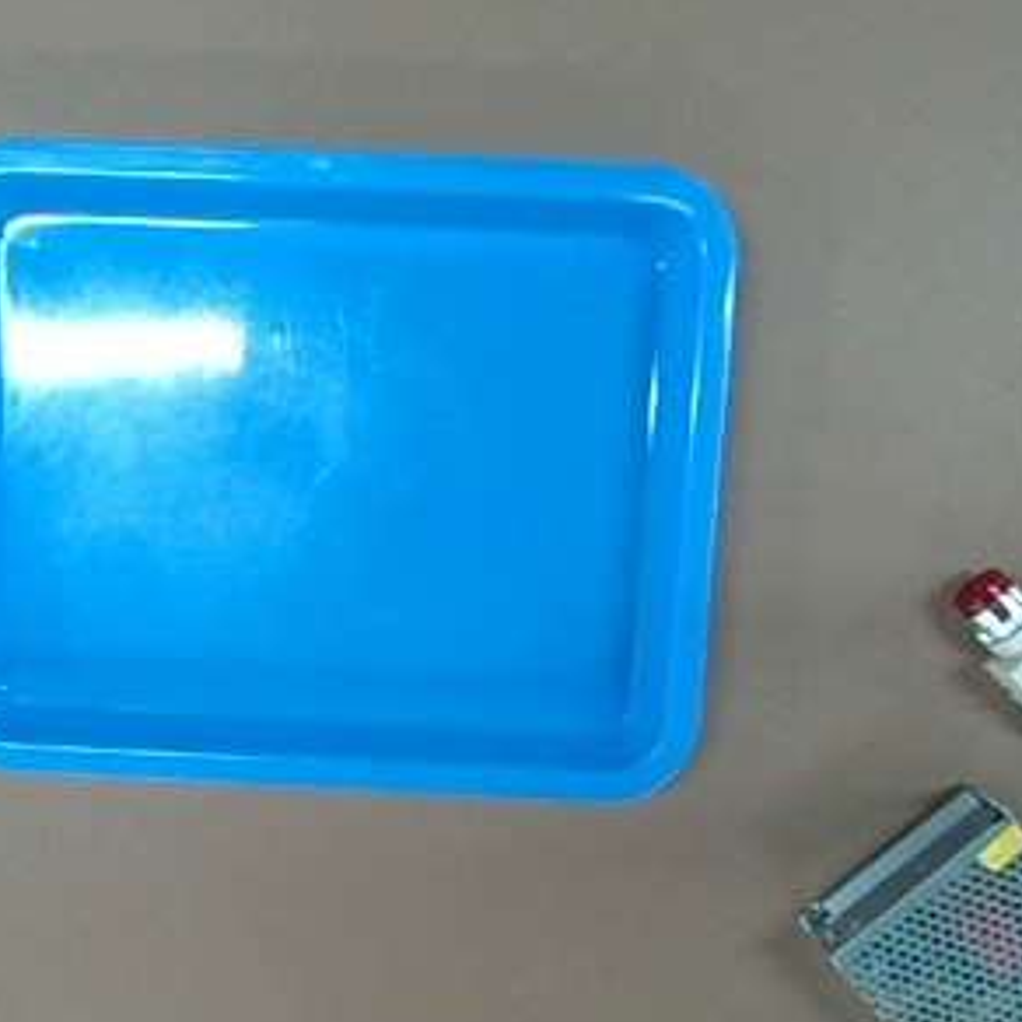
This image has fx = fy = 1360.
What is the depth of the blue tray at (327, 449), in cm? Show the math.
Real span ≈ 26.1 cm
Edge pixels: (307, 783), (336, 157)
Span in the image = √((336 − 307)² + (783 − 157)²) = 627 px
Distance = focal length × real span ÷ span in the image = 1360 × 26.1 ÷ 627 = 56.6 cm
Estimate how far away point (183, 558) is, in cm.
60.3
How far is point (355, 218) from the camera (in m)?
0.575
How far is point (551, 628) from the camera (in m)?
0.606
